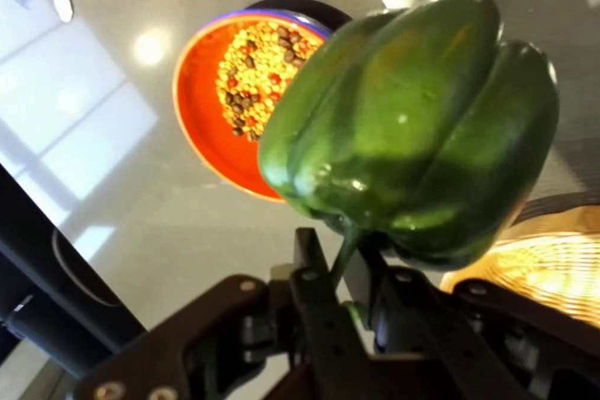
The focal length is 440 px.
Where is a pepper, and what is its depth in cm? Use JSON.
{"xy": [407, 137], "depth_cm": 11.8}
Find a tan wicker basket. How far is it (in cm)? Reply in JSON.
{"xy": [561, 259], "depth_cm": 31.9}
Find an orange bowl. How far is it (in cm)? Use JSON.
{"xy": [227, 152], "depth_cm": 34.5}
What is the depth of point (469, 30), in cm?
11.9
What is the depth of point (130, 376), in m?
0.087
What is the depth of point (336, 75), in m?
0.134
